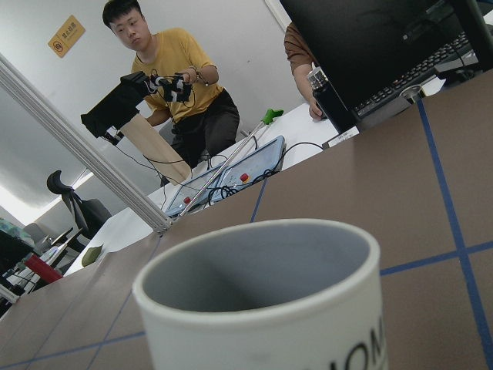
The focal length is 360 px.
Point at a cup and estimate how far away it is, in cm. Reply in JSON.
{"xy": [280, 294], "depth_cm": 16.5}
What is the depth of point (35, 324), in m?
1.30
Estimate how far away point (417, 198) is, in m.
0.53
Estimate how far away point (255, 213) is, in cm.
83.3
